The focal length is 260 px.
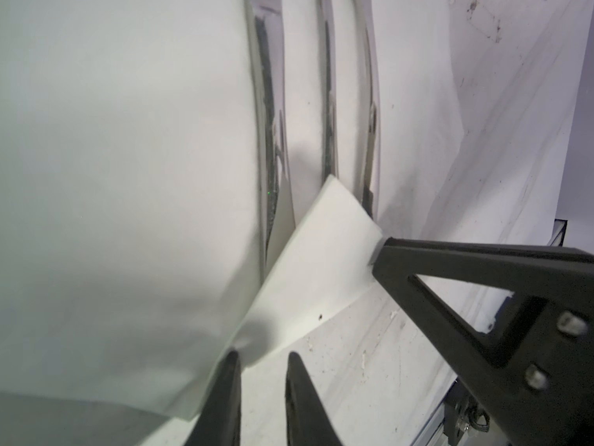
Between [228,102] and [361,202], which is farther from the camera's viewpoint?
[361,202]

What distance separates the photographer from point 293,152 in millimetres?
98

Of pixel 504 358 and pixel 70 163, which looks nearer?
pixel 70 163

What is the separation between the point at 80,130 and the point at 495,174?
0.955 ft

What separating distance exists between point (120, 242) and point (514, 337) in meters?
0.158

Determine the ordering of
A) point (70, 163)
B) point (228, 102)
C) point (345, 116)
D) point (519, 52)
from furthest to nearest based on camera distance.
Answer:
point (519, 52) > point (345, 116) > point (228, 102) > point (70, 163)

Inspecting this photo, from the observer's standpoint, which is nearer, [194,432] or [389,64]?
[194,432]

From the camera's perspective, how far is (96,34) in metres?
0.054

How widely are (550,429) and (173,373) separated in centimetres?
12.6

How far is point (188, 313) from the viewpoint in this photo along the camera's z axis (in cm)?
8.4

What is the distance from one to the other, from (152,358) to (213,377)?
0.025m

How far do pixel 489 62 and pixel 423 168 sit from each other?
0.099 metres

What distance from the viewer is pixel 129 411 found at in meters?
0.078

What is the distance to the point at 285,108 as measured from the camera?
0.091 meters

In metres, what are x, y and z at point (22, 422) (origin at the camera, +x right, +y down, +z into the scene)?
(-0.070, 0.047, 0.060)

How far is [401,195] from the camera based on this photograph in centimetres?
15.3

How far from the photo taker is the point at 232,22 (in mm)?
74

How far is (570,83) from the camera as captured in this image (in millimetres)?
353

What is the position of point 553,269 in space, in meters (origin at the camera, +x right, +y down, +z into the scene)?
(0.086, 0.014, 0.100)

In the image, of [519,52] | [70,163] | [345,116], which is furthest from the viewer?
[519,52]

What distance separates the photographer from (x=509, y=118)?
0.241m

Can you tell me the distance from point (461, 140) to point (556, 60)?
0.212 meters

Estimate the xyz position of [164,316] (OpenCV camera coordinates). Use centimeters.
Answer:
(-4.1, 2.7, 7.9)
